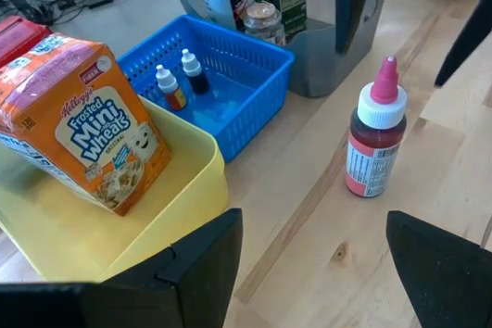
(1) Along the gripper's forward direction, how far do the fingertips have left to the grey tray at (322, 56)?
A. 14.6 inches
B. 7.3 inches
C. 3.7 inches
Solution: B. 7.3 inches
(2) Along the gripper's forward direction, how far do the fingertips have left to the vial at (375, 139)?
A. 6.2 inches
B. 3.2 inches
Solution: B. 3.2 inches
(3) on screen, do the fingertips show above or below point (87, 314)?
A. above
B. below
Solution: A. above
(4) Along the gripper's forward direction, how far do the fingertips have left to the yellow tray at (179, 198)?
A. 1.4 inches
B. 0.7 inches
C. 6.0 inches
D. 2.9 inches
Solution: D. 2.9 inches
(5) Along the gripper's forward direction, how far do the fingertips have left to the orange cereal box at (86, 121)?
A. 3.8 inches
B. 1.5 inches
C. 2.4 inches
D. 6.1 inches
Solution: A. 3.8 inches
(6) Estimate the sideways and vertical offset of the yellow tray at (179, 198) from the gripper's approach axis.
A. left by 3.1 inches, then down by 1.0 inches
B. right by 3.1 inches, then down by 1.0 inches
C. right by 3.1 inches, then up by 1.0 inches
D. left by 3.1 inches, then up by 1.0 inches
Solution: A. left by 3.1 inches, then down by 1.0 inches
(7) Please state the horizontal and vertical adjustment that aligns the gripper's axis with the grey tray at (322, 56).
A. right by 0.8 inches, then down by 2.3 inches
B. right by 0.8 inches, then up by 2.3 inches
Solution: B. right by 0.8 inches, then up by 2.3 inches
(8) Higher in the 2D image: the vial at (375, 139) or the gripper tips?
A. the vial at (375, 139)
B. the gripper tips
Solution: A. the vial at (375, 139)
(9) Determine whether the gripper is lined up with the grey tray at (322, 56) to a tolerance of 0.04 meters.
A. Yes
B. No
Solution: B. No
